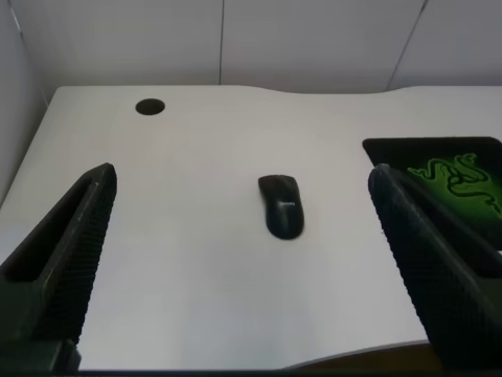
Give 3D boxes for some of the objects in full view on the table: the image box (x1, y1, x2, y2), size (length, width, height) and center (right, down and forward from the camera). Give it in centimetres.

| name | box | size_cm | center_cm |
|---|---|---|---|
| black computer mouse | [258, 175, 304, 240] | [9.6, 5.0, 3.5] | [4.3, 2.7, 49.6] |

